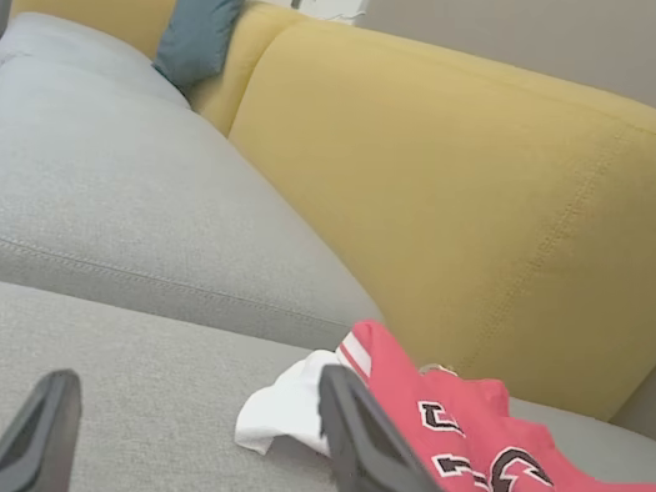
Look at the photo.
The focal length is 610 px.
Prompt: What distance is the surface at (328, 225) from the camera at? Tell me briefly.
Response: 1.082 m from the camera.

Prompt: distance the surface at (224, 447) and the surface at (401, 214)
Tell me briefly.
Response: That's roughly 0.644 m.

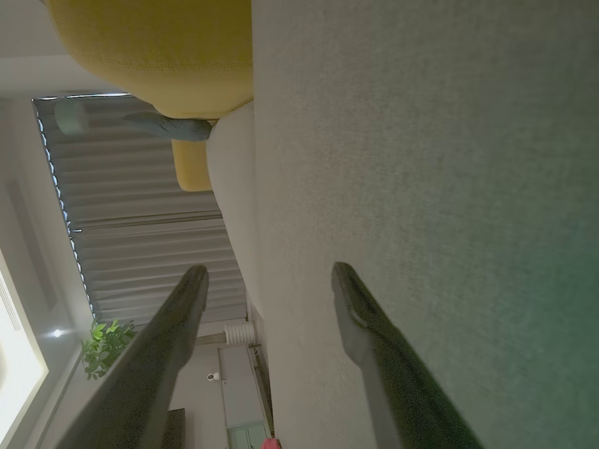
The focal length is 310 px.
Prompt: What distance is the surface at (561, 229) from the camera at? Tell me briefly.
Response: 0.086 m from the camera.

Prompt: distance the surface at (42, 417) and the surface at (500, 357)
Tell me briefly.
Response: That's roughly 4.154 m.

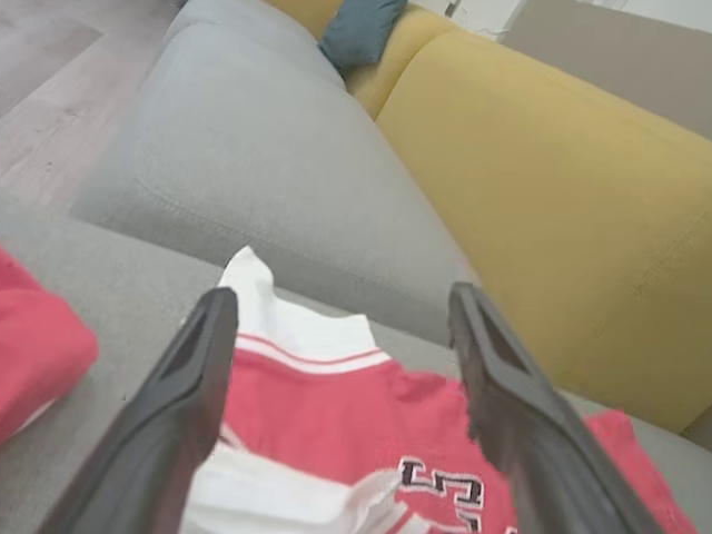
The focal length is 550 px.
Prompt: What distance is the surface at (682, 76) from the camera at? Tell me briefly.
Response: 1.113 m from the camera.

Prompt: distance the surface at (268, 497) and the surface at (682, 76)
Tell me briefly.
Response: That's roughly 1.231 m.

